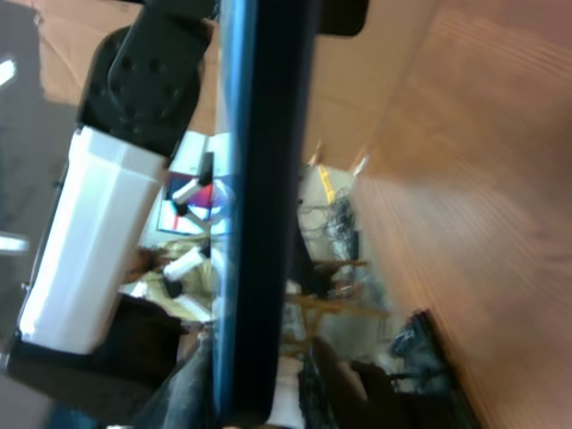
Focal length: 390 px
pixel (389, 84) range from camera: 795 millimeters
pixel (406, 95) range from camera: 759 millimeters
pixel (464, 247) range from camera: 531 millimeters
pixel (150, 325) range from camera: 340 millimeters
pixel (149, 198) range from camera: 239 millimeters
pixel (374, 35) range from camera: 746 millimeters
